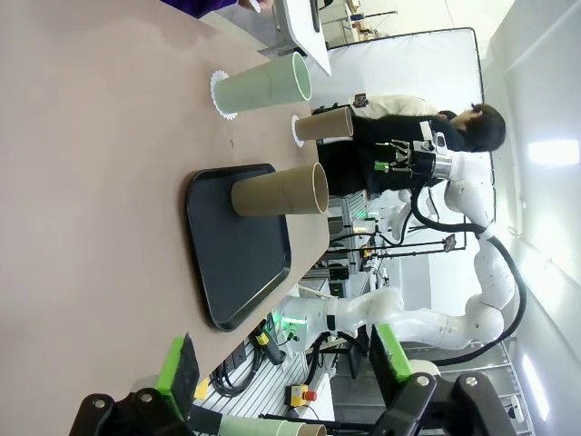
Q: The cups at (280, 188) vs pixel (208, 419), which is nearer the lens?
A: The cups at (280, 188) is closest.
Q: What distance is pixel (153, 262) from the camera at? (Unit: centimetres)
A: Estimated at 39.3 cm.
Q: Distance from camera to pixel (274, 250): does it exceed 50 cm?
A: yes
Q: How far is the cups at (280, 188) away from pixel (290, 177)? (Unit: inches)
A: 0.9 in or so.
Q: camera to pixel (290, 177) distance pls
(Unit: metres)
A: That's 0.527 m.
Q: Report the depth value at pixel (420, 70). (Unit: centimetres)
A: That's 296.6 cm.
